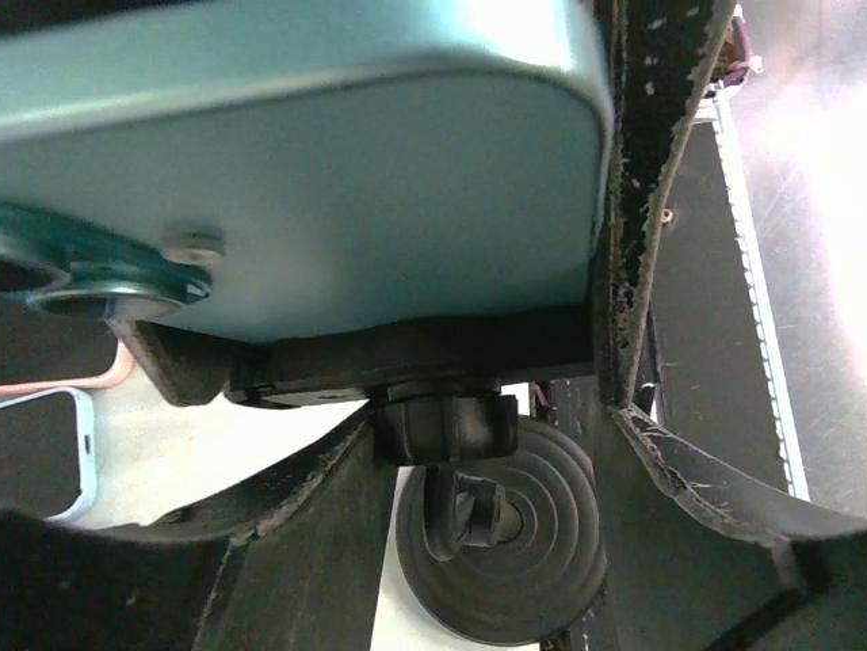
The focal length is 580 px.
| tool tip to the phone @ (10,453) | 12.7 inches |
